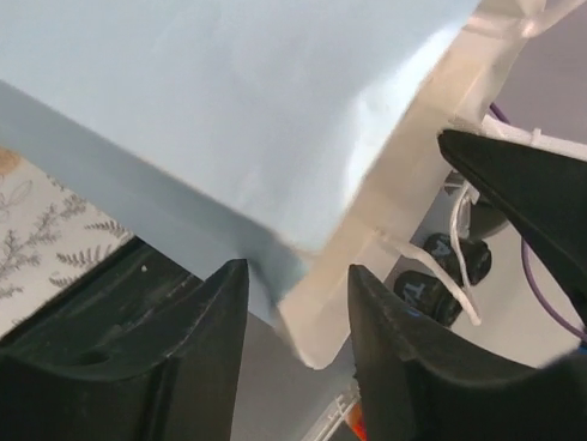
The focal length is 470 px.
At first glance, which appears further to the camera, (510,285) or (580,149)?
(510,285)

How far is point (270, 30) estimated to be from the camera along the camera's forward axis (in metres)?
0.14

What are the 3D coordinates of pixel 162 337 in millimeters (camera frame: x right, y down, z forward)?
(-23, 21, 84)

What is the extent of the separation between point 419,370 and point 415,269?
2.636 ft

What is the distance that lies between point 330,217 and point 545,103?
0.72m

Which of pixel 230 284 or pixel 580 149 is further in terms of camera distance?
pixel 580 149

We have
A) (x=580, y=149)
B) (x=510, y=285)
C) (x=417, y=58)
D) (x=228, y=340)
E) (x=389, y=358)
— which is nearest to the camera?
(x=389, y=358)

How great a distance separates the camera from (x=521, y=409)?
40mm

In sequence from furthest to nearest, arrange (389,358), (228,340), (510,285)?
1. (510,285)
2. (228,340)
3. (389,358)

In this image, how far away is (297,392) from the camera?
708 mm

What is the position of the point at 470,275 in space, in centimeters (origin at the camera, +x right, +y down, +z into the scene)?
(30.0, 9.2, 79.2)

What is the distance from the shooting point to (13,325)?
1.145 ft

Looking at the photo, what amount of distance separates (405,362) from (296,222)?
0.06 m

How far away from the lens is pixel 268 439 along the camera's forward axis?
0.69m

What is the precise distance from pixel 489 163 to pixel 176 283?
34.3cm

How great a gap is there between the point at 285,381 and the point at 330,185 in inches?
23.43

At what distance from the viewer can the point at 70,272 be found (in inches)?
14.54

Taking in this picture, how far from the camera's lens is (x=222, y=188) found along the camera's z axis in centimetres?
13.1

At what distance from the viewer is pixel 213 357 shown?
94mm

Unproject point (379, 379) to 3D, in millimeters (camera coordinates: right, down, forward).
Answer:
(16, 30, 88)

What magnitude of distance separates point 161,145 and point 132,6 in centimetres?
4.7

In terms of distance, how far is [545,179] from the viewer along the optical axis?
189 millimetres

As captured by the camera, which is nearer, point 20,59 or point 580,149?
point 20,59
